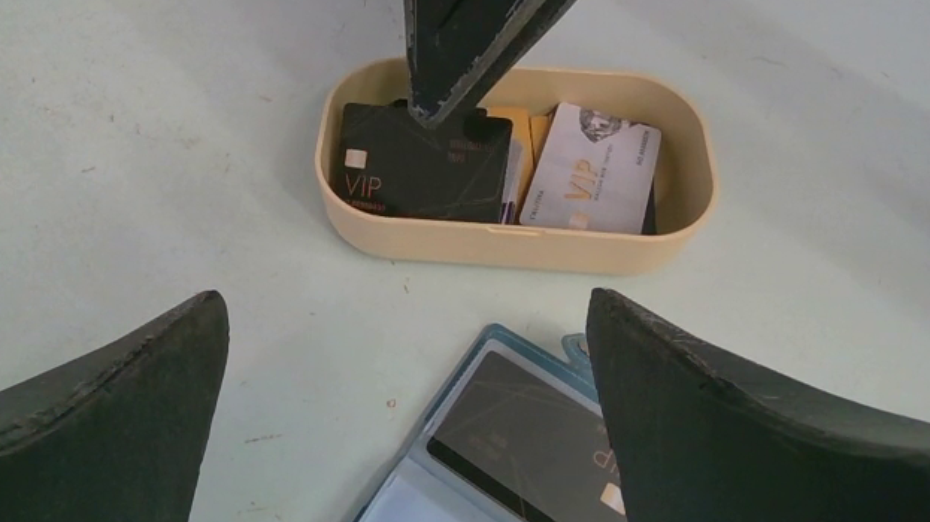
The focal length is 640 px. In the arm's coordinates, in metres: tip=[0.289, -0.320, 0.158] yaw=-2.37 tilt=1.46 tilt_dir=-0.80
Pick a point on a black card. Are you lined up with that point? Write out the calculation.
Black card: pixel (412, 172)
Going straight down, the gripper lands at: (407, 456)
Error right in the image ≈ 0.002 m
Error up in the image ≈ 0.130 m
Image right, in the arm's axes = (cos(yaw), sin(yaw)) = (cos(-2.37), sin(-2.37)) = (-0.717, -0.697)
Image up, in the arm's axes = (-sin(yaw), cos(yaw)) = (0.697, -0.717)
Move = error right · image right + error up · image up = 0.002 · (-0.717, -0.697) + 0.130 · (0.697, -0.717) = (0.089, -0.095) m
New position = tip + move = (0.289, -0.320) + (0.089, -0.095) = (0.378, -0.415) m
Distance to move = √(0.089² + (-0.095)²) = 0.130 m
Lined up (within 0.02 m)? 0.130 ≥ 0.02, so no
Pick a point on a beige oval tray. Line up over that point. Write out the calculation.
Beige oval tray: pixel (627, 94)
Going straight down, the gripper lands at: (407, 456)
Error right in the image ≈ 0.116 m
Error up in the image ≈ 0.176 m
Image right, in the arm's axes = (cos(yaw), sin(yaw)) = (cos(-2.37), sin(-2.37)) = (-0.717, -0.697)
Image up, in the arm's axes = (-sin(yaw), cos(yaw)) = (0.697, -0.717)
Move = error right · image right + error up · image up = 0.116 · (-0.717, -0.697) + 0.176 · (0.697, -0.717) = (0.039, -0.207) m
New position = tip + move = (0.289, -0.320) + (0.039, -0.207) = (0.328, -0.527) m
Distance to move = √(0.039² + (-0.207)²) = 0.211 m
Lined up already (within 0.02 m)? 0.211 ≥ 0.02, so no
